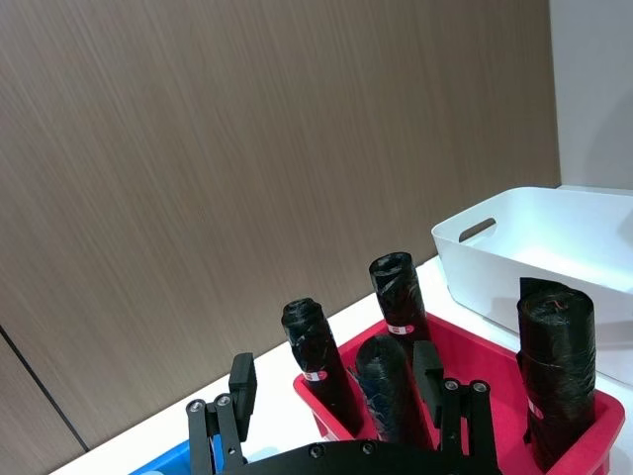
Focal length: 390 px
Query: Out of the spot at pixel x=515, y=387 and the spot at pixel x=24, y=430, which is closer in? Answer in a sentence.
Result: In this photo, of the spot at pixel x=515, y=387 and the spot at pixel x=24, y=430, the one closer to the camera is the spot at pixel x=515, y=387.
Query: camera to the spot at pixel x=260, y=135 distance pls
Answer in a sentence.
Result: As far as I can tell, the spot at pixel x=260, y=135 is 0.544 metres from the camera.
Query: Compare the depth of the spot at pixel x=8, y=110 and the spot at pixel x=575, y=211; which is closer to the camera? Answer in a sentence.
Result: Between the spot at pixel x=8, y=110 and the spot at pixel x=575, y=211, the one that comes first in depth is the spot at pixel x=8, y=110.
Query: Let me know the depth of the spot at pixel x=527, y=366. Answer in a sentence.
Result: The distance between the camera and the spot at pixel x=527, y=366 comes out to 0.284 metres.
Query: Find the real distance, not the image one, between the spot at pixel x=527, y=366 and the spot at pixel x=515, y=387. Answer in a sentence.
Result: The distance of the spot at pixel x=527, y=366 from the spot at pixel x=515, y=387 is about 0.107 metres.
